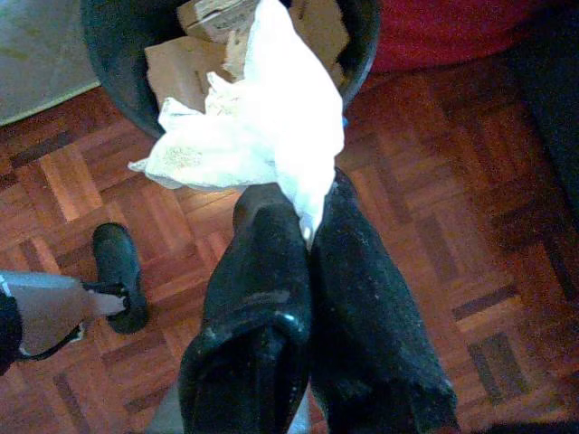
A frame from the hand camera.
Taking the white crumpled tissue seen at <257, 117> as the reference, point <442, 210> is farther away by 0.565 m.
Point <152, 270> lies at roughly 0.655 m from the camera.
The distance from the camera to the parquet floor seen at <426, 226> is 0.647 m.
